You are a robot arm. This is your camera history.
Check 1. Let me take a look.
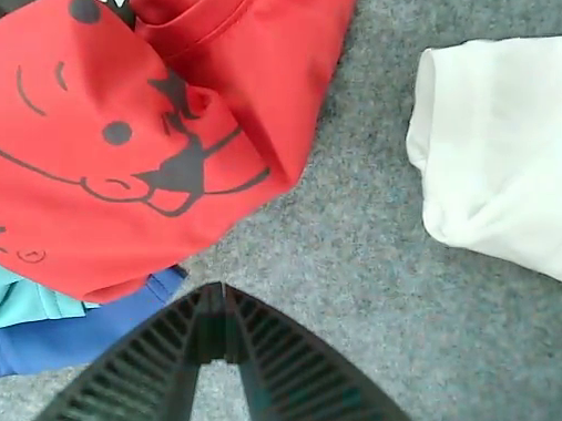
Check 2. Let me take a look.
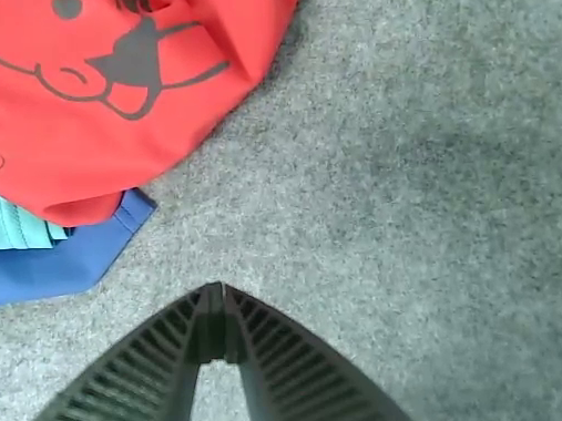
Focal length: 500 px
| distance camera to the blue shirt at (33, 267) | 24.9 centimeters |
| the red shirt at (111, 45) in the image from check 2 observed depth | 17.7 centimeters |
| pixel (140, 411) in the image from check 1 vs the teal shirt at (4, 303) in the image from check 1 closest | pixel (140, 411) in the image from check 1 |
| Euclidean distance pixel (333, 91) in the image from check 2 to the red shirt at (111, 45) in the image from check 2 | 11.2 centimeters |
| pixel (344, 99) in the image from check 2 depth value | 24.9 centimeters |
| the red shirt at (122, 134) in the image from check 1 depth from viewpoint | 17.2 centimeters |
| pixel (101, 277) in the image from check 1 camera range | 22.3 centimeters |
